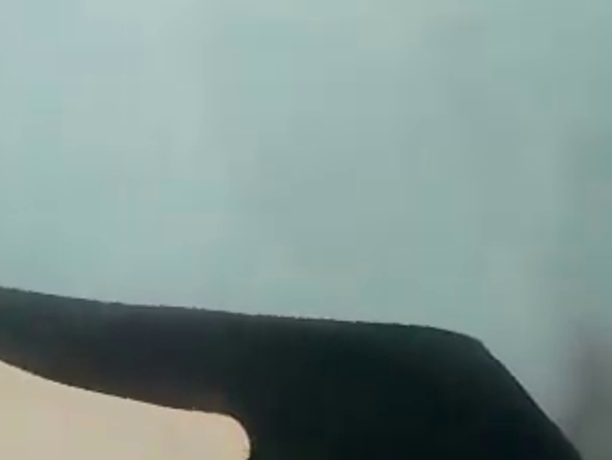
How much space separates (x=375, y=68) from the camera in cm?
58.5

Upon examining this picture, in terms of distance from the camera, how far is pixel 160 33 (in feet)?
2.193

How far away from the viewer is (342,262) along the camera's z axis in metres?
0.597

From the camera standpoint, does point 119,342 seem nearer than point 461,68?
Yes

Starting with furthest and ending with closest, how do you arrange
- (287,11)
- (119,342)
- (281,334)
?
(287,11) → (281,334) → (119,342)

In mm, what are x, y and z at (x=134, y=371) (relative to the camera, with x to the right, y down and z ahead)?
(-134, 112, 310)

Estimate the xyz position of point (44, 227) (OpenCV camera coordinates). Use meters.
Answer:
(-0.502, -0.013, 0.730)

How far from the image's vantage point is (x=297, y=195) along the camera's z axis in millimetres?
613

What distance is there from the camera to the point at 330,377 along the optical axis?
327mm

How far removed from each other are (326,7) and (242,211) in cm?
34.3

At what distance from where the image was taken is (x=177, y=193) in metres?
0.659

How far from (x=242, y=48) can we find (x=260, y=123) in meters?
0.131

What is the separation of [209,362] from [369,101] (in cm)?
41.5

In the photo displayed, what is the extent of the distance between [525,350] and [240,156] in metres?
0.494

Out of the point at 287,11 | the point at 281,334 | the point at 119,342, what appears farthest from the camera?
the point at 287,11

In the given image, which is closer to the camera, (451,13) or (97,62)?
(451,13)

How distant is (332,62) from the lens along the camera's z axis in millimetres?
600

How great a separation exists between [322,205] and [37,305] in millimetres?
449

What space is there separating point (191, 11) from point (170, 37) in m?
0.059

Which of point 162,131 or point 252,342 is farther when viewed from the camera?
point 162,131

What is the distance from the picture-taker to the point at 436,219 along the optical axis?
566 millimetres

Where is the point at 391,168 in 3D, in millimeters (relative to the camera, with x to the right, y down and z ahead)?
(119, -84, 581)

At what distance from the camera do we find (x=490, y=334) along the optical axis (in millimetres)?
543
